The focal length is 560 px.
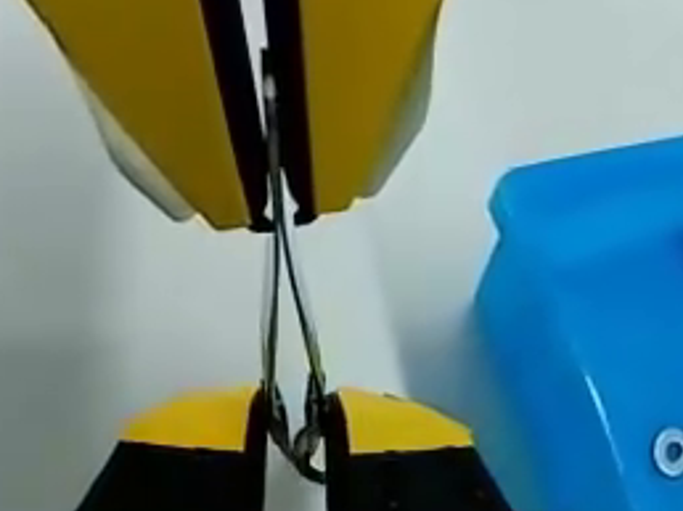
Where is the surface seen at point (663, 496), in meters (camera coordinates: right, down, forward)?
(0.097, 0.079, 0.140)

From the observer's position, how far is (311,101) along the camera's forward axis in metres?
0.048

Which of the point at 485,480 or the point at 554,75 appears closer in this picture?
the point at 485,480

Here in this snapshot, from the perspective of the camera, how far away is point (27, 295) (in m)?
0.171

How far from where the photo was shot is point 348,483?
8.0cm

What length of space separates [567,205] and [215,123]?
0.425 feet

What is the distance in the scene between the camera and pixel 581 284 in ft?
0.596

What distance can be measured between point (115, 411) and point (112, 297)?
40 mm

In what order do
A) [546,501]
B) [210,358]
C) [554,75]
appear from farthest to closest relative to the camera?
[554,75], [210,358], [546,501]

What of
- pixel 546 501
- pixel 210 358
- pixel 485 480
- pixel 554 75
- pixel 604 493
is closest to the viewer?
pixel 485 480

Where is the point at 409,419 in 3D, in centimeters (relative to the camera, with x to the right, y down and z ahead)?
(1.2, 3.0, 9.7)

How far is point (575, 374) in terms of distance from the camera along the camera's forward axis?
0.118 metres

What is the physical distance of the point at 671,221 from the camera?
0.605 feet

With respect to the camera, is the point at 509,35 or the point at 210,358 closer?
the point at 210,358

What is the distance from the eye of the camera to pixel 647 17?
29.0 centimetres

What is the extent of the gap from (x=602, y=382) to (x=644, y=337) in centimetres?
2.5

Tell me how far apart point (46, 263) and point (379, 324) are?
0.380 feet

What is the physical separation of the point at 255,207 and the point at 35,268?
15.7cm

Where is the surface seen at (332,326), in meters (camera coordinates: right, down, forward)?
(-0.003, 0.022, 0.174)

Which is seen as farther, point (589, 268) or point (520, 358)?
point (589, 268)

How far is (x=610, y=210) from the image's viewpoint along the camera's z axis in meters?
0.163

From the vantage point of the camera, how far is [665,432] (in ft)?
0.494

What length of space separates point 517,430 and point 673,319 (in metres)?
0.073
